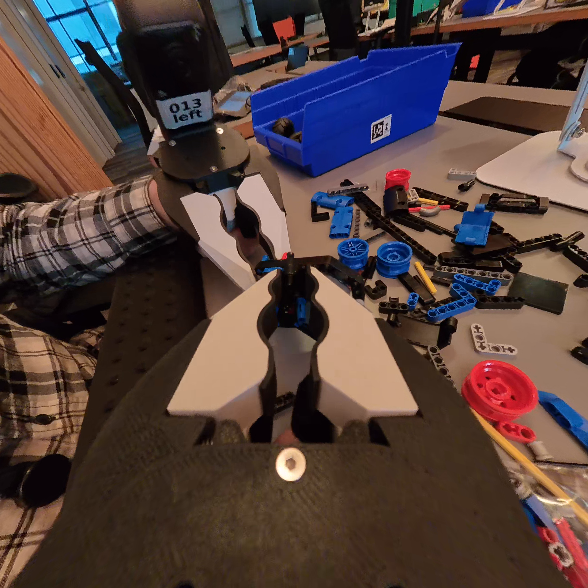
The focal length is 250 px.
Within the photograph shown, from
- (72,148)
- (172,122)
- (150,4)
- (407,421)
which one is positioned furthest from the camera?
(72,148)

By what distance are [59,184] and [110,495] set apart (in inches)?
26.78

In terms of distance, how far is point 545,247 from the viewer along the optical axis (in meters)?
0.22

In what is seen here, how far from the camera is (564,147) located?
11.85 inches

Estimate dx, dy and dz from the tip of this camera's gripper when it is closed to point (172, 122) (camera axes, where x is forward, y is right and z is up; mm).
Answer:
(39, -95, 119)

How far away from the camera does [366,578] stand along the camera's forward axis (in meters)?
0.04

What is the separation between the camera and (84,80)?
13.892 ft

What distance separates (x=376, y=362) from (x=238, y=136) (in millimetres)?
217

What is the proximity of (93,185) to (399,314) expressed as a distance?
28.06 inches

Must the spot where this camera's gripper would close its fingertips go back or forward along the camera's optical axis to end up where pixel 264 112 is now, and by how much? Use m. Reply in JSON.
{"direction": "forward", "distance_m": 0.331}

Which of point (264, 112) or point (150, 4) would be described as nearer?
point (150, 4)

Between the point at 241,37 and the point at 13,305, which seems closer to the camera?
the point at 13,305

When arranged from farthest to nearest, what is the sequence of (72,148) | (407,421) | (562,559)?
(72,148) > (562,559) > (407,421)

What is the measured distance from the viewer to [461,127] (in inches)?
16.55

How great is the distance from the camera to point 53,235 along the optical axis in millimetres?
278

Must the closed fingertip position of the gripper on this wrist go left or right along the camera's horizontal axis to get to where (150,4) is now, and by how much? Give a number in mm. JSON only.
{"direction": "left", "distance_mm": 74}

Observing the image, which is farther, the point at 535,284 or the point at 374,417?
the point at 535,284

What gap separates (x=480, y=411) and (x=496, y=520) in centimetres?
12.6

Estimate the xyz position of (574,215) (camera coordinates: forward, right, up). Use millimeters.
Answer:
(239, 272, 76)

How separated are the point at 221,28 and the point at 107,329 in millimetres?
6928

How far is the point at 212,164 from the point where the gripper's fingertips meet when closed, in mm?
116

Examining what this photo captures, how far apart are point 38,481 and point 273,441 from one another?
0.554ft

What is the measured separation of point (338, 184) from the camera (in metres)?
0.38

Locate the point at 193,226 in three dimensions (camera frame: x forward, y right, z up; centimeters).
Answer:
(17.8, -7.3, 4.9)

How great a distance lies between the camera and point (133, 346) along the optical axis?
218 mm

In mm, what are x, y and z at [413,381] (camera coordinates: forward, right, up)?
(71, 34, -25)

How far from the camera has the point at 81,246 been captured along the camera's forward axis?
28.7cm
